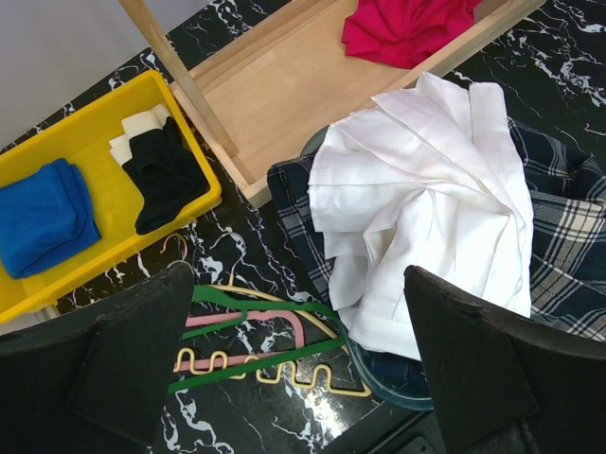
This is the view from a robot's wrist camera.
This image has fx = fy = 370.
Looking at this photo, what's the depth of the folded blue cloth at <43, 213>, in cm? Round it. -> roughly 56 cm
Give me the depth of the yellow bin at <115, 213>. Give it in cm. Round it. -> roughly 58 cm
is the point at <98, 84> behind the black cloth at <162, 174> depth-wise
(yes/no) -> yes
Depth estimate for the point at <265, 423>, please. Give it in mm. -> roughly 488 mm
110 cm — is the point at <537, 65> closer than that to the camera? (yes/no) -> yes
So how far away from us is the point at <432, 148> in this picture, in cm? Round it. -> roughly 39 cm
